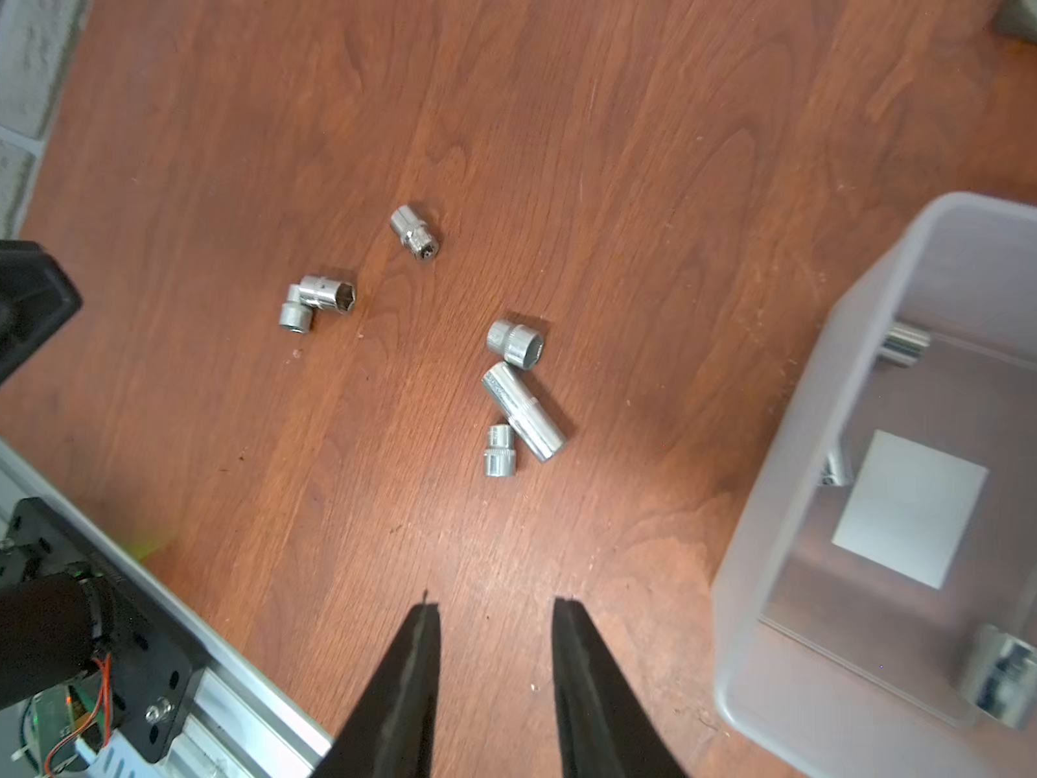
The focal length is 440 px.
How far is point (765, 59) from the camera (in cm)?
19.5
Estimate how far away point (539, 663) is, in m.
0.206
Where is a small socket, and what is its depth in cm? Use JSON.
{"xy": [410, 225], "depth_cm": 23.3}
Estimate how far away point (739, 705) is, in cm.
12.4
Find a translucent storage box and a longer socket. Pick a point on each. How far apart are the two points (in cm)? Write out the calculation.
Translucent storage box: pixel (976, 536), depth: about 16.0 cm
Longer socket: pixel (531, 423), depth: about 20.4 cm
Gap across the image: about 16.5 cm
Depth gap = 20.4 - 16.0 = 4.4 cm
Straight-line distance = sqrt(gap across the image^2 + depth gap^2) = sqrt(16.5^2 + 4.4^2) = 17.1 cm
